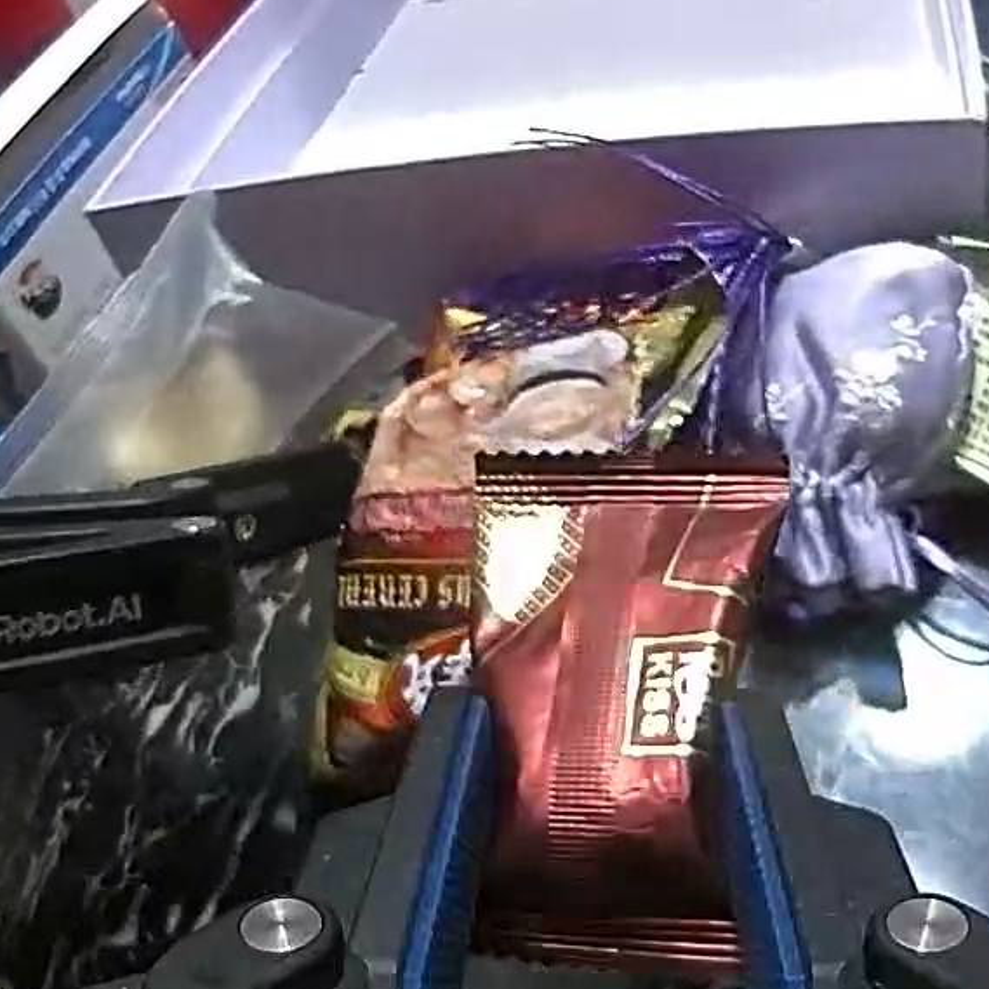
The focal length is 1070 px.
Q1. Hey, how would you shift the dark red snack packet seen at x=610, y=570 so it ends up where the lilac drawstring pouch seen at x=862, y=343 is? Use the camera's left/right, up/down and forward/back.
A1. 0.044 m right, 0.033 m up and 0.051 m forward

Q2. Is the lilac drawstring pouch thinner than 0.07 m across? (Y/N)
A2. Y

